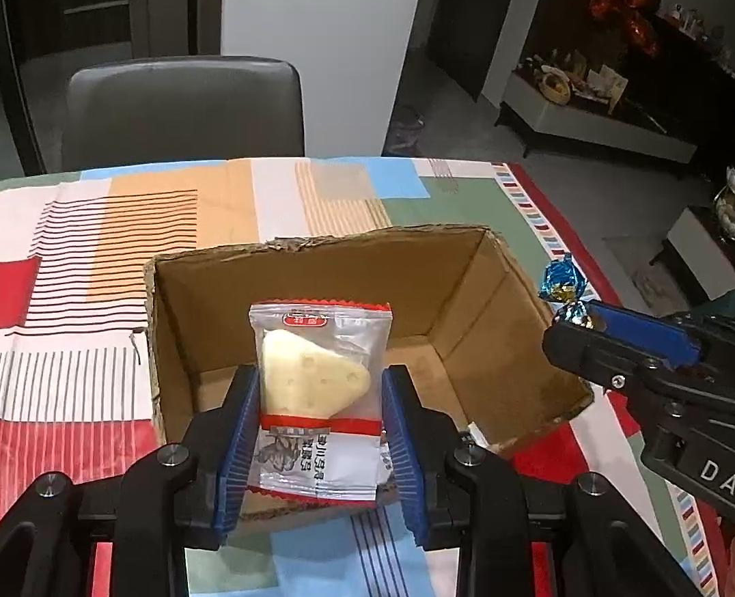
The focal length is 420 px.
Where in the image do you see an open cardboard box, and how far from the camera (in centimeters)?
(492,298), 30.8 centimeters

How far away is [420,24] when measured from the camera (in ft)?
9.63

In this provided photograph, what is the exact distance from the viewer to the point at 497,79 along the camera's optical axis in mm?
2380

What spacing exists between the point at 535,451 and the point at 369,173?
412 millimetres

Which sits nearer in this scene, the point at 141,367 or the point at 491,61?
the point at 141,367

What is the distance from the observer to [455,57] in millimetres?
2775

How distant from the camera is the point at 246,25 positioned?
1001mm

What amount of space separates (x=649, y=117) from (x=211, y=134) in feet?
10.45

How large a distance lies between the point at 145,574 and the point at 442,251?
0.28m

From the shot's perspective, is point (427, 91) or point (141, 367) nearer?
point (141, 367)

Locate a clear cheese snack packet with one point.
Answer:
(320,345)

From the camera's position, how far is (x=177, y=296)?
0.24 metres

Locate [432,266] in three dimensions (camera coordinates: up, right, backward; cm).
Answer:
(2.4, 4.8, -30.9)

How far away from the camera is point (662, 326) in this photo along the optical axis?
5.61 inches

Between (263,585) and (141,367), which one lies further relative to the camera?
(141,367)

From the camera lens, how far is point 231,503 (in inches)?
2.87

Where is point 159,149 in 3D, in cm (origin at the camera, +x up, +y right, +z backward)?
(21.6, -30.0, -53.0)

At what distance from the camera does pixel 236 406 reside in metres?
0.10

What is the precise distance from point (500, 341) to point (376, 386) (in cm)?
20.4
